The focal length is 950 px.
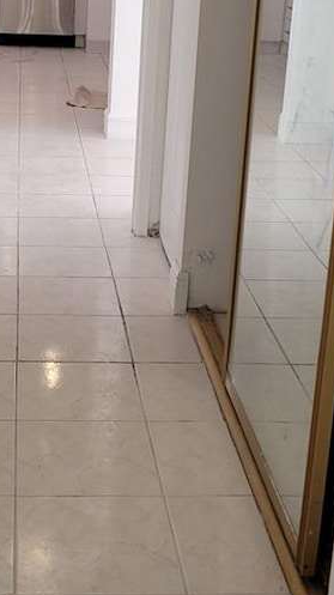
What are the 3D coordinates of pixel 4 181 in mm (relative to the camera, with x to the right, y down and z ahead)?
(-678, -481, 3901)

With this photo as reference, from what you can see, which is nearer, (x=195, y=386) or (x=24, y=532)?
(x=24, y=532)

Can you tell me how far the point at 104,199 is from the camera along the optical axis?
12.4ft

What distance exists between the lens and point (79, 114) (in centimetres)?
503

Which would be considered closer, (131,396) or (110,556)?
(110,556)

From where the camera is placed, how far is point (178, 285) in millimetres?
2863

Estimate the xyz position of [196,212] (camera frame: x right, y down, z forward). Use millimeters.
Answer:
(88, -251, 2792)

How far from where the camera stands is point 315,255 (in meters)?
1.79

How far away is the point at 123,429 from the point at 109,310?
644 millimetres

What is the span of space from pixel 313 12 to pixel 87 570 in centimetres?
114

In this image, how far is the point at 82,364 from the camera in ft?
8.43

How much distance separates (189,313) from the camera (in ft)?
9.52

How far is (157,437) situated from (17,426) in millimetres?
328

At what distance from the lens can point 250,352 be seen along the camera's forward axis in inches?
89.6

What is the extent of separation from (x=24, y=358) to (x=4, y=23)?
4777 mm

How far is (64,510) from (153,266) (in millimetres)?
1332

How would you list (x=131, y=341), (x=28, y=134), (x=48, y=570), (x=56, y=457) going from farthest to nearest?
(x=28, y=134)
(x=131, y=341)
(x=56, y=457)
(x=48, y=570)

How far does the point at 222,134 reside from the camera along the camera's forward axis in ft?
8.87

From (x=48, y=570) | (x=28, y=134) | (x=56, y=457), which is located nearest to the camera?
(x=48, y=570)

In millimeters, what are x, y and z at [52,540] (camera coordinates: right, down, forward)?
(-226, 467, 1919)

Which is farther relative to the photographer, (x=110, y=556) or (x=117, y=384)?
(x=117, y=384)

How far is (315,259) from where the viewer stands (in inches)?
70.3

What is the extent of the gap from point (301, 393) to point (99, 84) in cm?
420
